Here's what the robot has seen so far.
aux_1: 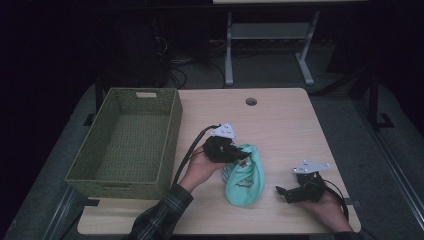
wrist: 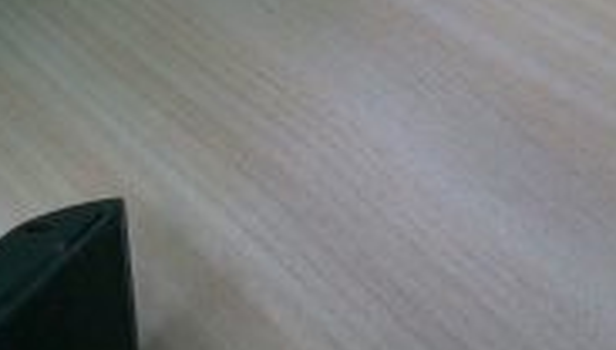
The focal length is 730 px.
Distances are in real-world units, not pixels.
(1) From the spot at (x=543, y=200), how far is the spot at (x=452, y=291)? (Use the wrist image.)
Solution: 2.0 cm
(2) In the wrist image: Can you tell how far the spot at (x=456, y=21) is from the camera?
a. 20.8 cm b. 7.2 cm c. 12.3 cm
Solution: c.
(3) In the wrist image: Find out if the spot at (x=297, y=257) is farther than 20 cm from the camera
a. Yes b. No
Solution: b.
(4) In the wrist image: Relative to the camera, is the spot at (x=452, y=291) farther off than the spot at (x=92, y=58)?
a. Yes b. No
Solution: b.
